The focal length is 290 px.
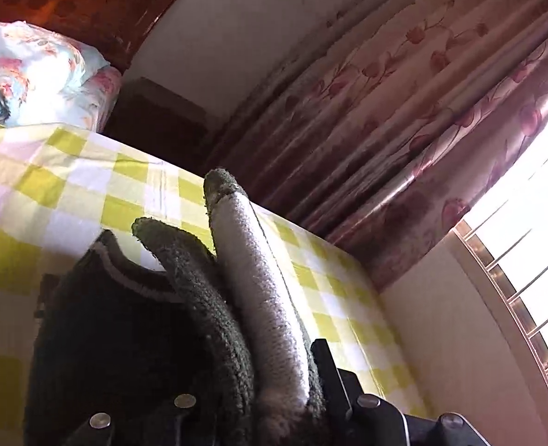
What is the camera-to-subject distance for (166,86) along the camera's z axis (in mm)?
1498

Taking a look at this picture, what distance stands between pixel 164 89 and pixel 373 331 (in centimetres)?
163.1

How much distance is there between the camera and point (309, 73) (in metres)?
1.275

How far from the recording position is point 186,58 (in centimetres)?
142.5

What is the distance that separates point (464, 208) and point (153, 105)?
139.1 centimetres

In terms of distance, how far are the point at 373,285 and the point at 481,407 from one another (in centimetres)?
46.9

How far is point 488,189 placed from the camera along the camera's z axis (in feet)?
2.014

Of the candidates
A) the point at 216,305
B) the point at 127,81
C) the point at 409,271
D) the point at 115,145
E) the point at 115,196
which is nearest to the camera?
the point at 216,305

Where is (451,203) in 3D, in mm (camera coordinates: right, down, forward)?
(480, -70, 673)

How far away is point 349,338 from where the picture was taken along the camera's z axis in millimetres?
475

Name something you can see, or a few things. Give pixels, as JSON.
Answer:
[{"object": "yellow-and-white checked sheet", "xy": [26, 205]}, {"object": "pale grey band", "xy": [268, 317]}]

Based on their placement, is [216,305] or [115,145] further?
[115,145]

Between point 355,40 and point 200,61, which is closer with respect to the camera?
point 355,40

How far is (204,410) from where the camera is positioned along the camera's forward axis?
73mm

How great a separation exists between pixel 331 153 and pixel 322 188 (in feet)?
0.500

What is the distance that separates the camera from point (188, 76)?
1497mm

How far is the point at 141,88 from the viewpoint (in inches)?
51.02

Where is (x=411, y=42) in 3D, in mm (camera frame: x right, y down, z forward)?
(521, -734, 866)
